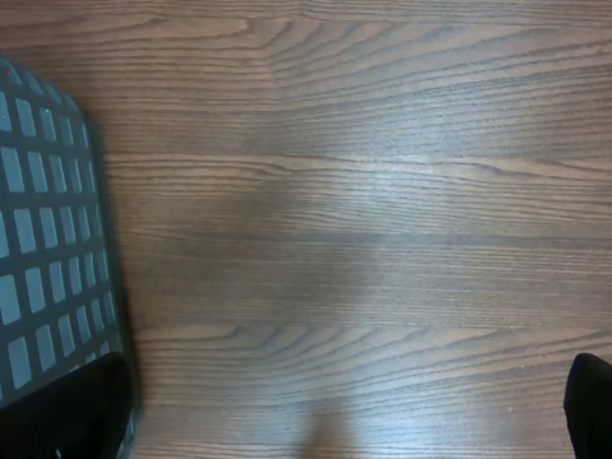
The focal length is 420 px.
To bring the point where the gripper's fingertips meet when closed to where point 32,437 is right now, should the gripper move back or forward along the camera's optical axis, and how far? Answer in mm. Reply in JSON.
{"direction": "back", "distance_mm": 26}

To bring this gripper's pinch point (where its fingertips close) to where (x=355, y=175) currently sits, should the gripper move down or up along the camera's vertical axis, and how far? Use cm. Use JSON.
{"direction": "up", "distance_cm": 8.5}

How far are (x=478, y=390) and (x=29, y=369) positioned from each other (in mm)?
366

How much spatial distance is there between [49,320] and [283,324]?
193 mm

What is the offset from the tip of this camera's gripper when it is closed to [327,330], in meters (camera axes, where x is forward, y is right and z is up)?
(0.306, 0.013, -0.064)

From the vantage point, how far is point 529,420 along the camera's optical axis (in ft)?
1.28

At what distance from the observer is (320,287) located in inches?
15.65

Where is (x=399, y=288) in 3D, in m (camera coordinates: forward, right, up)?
(0.391, 0.090, -0.057)

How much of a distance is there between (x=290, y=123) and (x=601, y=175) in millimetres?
297

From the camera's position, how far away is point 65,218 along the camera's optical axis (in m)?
0.31

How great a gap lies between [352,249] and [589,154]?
24.0cm

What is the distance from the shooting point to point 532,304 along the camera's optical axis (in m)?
0.38

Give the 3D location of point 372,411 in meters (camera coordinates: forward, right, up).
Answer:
(0.403, 0.066, -0.180)

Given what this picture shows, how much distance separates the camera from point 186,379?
1.367 feet

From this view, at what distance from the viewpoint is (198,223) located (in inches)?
15.84

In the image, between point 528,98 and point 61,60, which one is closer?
point 528,98

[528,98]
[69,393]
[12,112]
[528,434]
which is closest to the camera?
[69,393]

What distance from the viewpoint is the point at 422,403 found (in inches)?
15.68

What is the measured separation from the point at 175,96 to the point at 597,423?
39.8 centimetres

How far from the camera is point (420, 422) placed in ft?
1.31

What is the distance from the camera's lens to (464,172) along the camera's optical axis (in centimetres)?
37.6

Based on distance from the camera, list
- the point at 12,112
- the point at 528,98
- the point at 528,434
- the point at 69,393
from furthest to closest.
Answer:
the point at 528,434
the point at 528,98
the point at 12,112
the point at 69,393

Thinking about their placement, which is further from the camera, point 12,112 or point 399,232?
point 399,232

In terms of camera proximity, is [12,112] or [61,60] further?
[61,60]

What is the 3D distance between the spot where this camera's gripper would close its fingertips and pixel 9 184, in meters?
0.25

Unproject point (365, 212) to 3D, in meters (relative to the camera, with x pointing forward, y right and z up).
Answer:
(0.388, 0.056, 0.016)

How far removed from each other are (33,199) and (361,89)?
10.59 inches
